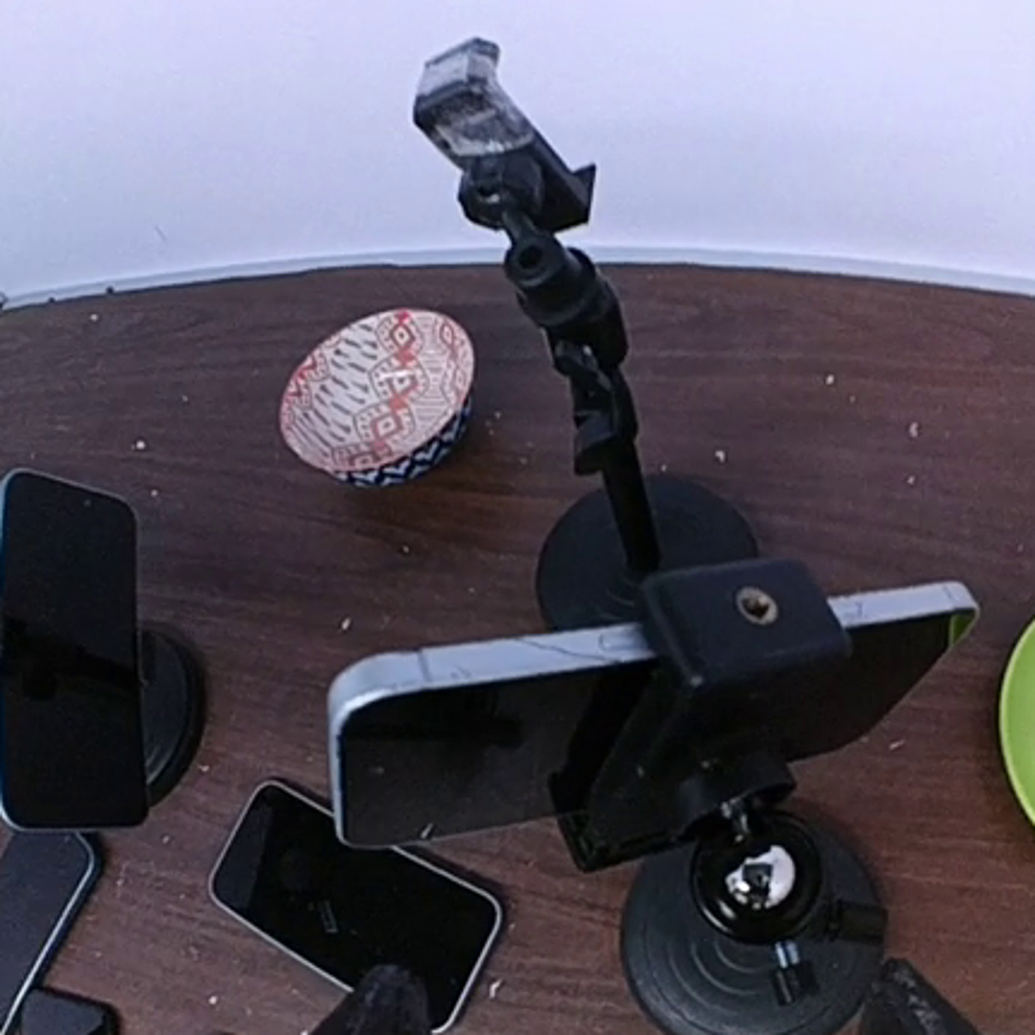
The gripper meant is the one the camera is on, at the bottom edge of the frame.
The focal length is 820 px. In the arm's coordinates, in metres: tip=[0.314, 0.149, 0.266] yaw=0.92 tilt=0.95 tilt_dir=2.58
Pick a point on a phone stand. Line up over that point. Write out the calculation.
Phone stand: pixel (755, 937)
Where the gripper would land: (712, 1002)
Gap right in the image ≈ 0.015 m
Gap up in the image ≈ 0.013 m
Image right, in the arm's axes = (cos(yaw), sin(yaw)) = (cos(0.92), sin(0.92)) = (0.606, 0.796)
Image up, in the arm's axes = (-sin(yaw), cos(yaw)) = (-0.796, 0.606)
Move = gap right × image right + gap up × image up = 0.015 × (0.606, 0.796) + 0.013 × (-0.796, 0.606) = (-0.001, 0.020) m
Goal = tip + move = (0.314, 0.149) + (-0.001, 0.020) = (0.313, 0.169) m
Length of the move = √((-0.001)² + 0.020²) = 0.02002 m
Already lined up (within 0.02 m)? 0.02002 ≥ 0.02, so no
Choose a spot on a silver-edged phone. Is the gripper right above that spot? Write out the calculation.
Silver-edged phone: pixel (495, 721)
Where the gripper would land: (712, 1002)
Gap right in the image ≈ -0.027 m
Gap up in the image ≈ 0.049 m
Image right, in the arm's axes = (cos(yaw), sin(yaw)) = (cos(0.92), sin(0.92)) = (0.606, 0.796)
Image up, in the arm's axes = (-sin(yaw), cos(yaw)) = (-0.796, 0.606)
Move = gap right × image right + gap up × image up = -0.027 × (0.606, 0.796) + 0.049 × (-0.796, 0.606) = (-0.055, 0.008) m
Goal = tip + move = (0.314, 0.149) + (-0.055, 0.008) = (0.259, 0.157) m
Length of the move = √((-0.055)² + 0.008²) = 0.056 m
Lined up (within 0.02 m)? 0.056 ≥ 0.02, so no
